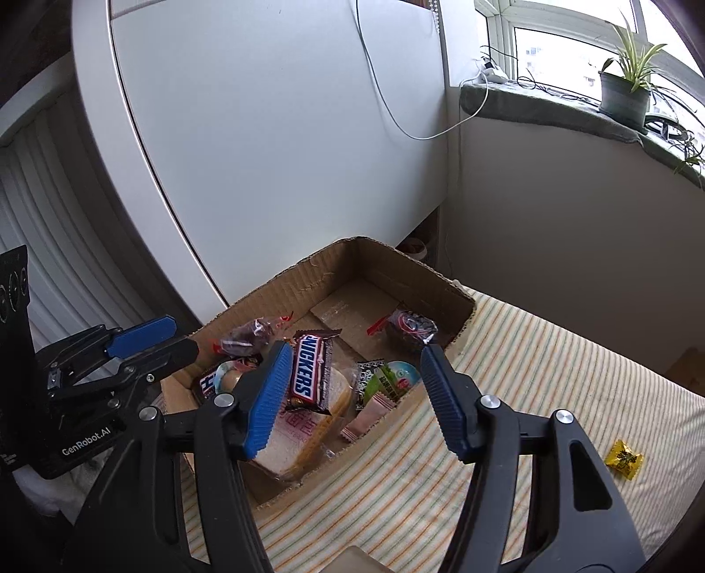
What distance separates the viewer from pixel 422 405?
215 millimetres

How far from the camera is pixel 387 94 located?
0.381 meters

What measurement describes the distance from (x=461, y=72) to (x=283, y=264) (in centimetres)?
65.4

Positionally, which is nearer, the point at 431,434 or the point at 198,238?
the point at 431,434

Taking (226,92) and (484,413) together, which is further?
(226,92)

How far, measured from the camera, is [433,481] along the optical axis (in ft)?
0.535

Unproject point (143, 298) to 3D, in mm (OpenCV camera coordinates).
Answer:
(-324, 30, 324)

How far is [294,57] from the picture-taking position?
0.238 m

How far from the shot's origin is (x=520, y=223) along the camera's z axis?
0.588 m

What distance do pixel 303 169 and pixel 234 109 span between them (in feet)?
0.412

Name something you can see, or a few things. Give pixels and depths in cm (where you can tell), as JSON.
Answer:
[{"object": "pink wafer packet", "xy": [368, 417]}, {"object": "cardboard box", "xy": [445, 282], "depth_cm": 23.1}, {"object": "yellow candy", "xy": [624, 459]}]

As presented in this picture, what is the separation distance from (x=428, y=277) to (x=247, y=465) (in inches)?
9.42

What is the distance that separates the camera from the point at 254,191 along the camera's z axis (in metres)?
0.287

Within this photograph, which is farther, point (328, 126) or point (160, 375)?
point (328, 126)

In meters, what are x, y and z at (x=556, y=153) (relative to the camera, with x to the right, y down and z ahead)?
(0.437, -0.273, 0.420)

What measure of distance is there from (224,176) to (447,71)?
1.850 ft

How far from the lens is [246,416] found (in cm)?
6.8

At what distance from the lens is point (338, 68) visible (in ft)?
0.947
